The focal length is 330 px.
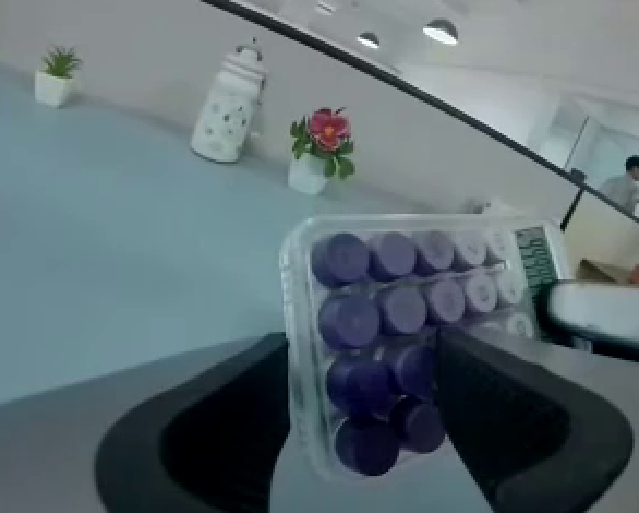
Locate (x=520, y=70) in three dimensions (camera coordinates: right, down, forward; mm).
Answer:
(2778, -2459, 3540)

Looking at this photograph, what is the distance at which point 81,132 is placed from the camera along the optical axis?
0.38m

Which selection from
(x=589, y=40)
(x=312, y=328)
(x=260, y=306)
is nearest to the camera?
(x=312, y=328)

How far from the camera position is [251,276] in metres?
0.30

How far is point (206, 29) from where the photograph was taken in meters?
0.48

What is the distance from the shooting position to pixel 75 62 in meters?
0.39

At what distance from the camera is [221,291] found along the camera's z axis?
0.27 meters

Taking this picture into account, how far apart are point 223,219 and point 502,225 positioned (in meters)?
0.30

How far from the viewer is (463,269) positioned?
117 mm

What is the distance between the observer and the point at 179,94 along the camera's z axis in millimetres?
531

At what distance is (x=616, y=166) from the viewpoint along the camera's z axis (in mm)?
3597

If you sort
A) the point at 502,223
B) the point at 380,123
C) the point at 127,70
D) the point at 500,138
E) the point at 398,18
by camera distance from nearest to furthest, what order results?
the point at 502,223 < the point at 127,70 < the point at 380,123 < the point at 500,138 < the point at 398,18

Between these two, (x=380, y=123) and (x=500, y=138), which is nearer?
(x=380, y=123)

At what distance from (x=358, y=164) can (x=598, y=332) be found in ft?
2.02

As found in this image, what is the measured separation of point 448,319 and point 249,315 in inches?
7.17

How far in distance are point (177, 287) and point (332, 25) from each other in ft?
20.49

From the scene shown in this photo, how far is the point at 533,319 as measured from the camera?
0.453 feet

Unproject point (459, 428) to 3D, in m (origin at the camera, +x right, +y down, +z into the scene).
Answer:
(0.037, 0.049, 0.086)

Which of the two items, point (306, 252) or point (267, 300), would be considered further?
point (267, 300)

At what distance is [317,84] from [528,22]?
4934 millimetres

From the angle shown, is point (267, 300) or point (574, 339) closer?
point (574, 339)

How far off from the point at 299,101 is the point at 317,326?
575 mm

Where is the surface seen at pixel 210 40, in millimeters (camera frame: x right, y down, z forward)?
(-204, -368, 490)
